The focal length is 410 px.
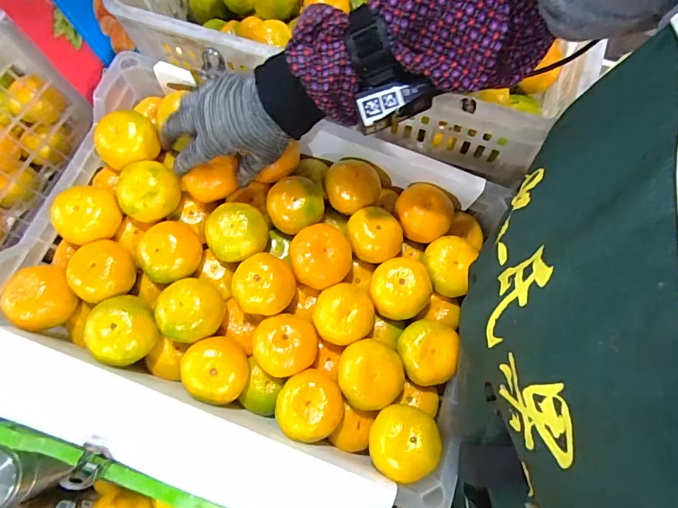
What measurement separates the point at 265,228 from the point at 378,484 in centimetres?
28.1

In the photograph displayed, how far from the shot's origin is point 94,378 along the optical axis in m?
0.40

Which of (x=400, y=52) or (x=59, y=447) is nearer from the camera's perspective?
(x=400, y=52)

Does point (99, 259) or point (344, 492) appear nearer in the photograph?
point (344, 492)

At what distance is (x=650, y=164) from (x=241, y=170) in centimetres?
36.9

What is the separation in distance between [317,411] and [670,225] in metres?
0.33

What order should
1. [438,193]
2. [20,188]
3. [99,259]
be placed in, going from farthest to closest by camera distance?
[20,188], [438,193], [99,259]

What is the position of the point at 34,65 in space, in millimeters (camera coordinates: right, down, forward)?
(-423, -263, 574)

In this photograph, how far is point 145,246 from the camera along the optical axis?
440 millimetres

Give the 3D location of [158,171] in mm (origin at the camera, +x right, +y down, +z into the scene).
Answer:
(-200, -92, 459)

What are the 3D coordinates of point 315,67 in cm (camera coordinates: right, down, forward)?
(-2.0, -15.9, 35.3)

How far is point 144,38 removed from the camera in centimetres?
55.1

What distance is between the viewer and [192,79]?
0.48 m

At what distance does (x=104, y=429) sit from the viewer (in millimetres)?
422

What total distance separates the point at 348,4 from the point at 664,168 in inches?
20.38

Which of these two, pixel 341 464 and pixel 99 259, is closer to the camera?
pixel 341 464

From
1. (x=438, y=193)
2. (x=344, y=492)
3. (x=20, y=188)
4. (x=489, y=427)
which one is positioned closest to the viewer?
(x=489, y=427)

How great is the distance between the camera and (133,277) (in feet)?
1.48

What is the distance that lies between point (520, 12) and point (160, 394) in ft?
1.48

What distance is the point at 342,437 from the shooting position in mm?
438

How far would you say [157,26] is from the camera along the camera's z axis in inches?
20.15

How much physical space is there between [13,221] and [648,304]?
76.6 cm

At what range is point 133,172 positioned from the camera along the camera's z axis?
453mm
